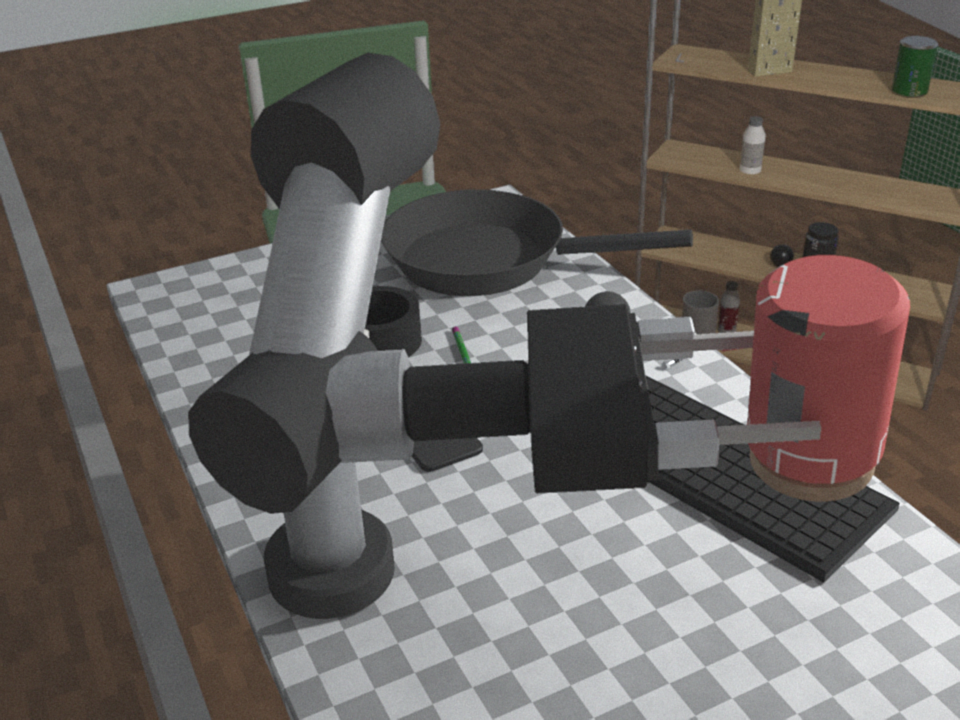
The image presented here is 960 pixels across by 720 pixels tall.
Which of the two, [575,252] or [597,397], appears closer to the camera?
[597,397]

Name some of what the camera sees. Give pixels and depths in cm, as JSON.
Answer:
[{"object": "pan", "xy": [492, 241], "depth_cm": 149.5}]

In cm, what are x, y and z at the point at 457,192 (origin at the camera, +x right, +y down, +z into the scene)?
(-3.1, -23.4, 153.4)

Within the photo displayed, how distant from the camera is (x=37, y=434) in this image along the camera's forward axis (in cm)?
264.9

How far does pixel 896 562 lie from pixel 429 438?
534mm

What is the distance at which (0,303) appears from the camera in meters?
3.168

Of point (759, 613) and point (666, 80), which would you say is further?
point (666, 80)

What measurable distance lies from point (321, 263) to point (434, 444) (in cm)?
48.8

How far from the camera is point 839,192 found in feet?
8.161

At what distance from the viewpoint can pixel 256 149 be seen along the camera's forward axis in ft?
2.297

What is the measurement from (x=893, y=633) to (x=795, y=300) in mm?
438

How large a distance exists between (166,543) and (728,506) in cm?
159.6

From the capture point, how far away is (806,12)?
16.965 feet

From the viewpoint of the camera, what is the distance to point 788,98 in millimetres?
4287

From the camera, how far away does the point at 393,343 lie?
125.2 centimetres

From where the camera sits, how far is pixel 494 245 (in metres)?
1.486

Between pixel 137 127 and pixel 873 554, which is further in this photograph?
pixel 137 127

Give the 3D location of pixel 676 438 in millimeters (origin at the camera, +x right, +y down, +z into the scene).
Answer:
(109, 43, 607)
